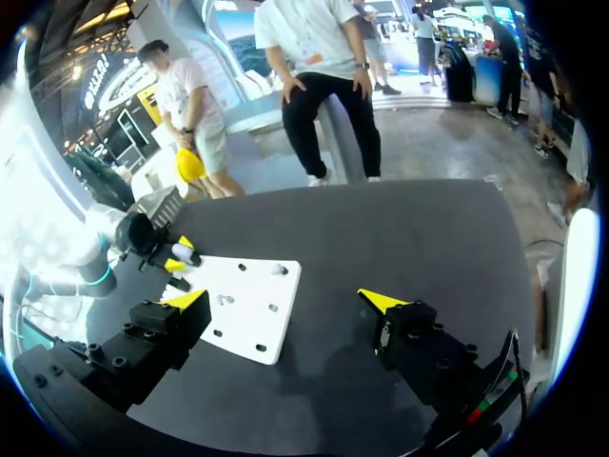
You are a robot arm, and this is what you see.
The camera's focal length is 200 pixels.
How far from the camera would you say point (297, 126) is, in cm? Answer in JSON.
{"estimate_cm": 83.1}
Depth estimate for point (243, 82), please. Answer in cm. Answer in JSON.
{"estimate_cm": 242.4}
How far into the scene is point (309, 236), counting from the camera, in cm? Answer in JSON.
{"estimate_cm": 33.7}
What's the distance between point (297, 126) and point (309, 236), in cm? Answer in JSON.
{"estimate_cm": 67.3}
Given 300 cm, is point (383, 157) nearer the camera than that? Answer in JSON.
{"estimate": true}
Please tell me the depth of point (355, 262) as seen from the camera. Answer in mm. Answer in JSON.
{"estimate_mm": 273}
